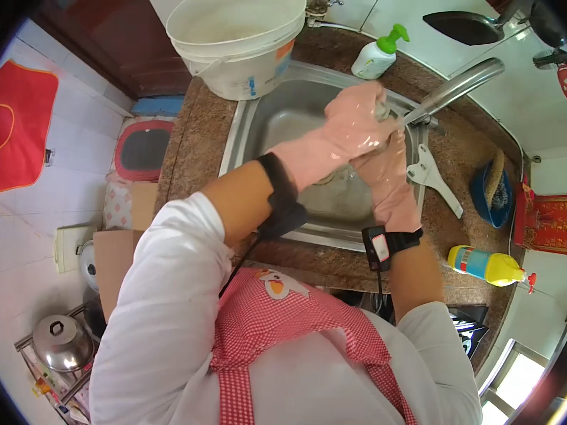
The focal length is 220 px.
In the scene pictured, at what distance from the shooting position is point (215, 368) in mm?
121

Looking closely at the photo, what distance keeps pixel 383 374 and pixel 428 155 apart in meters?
0.475

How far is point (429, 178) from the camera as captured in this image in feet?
1.397

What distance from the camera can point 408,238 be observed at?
11.33 inches

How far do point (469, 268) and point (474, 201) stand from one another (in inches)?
9.20

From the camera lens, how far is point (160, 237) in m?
0.171

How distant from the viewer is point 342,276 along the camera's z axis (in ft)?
1.404

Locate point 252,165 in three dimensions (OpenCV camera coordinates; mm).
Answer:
(-34, -52, 232)

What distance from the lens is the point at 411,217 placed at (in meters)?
0.286

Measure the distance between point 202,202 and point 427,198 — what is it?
19.08 inches

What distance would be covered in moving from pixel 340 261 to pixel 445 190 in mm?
330

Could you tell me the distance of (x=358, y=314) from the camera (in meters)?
0.254

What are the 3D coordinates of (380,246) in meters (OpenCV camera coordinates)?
(0.142, 0.048, 0.292)

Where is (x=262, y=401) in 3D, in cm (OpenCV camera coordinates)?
(-1.6, 12.9, 10.5)

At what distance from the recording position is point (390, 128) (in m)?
0.263

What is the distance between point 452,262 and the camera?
418 mm

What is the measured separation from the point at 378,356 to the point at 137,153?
1.544 metres
